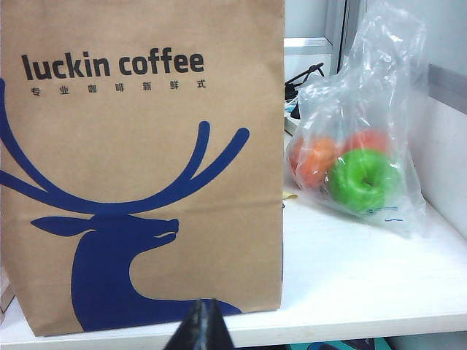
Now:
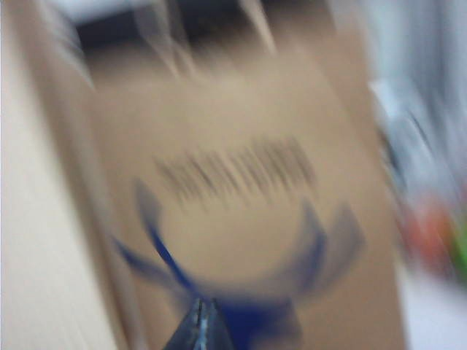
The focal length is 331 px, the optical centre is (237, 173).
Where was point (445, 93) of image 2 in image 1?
[351, 47]
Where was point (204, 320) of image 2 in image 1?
on the gripper
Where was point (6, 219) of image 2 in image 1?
out of view
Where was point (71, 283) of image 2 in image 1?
out of view
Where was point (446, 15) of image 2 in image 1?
out of view
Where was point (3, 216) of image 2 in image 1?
out of view
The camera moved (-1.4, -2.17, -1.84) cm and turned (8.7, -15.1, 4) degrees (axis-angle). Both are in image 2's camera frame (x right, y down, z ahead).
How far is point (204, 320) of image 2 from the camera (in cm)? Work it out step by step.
In image 1: it moves with the camera, so can't triangulate
Depth by eye ≈ 8.3 cm
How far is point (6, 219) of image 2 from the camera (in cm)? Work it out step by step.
In image 1: out of view, so can't triangulate
Depth by eye ≈ 28.6 cm
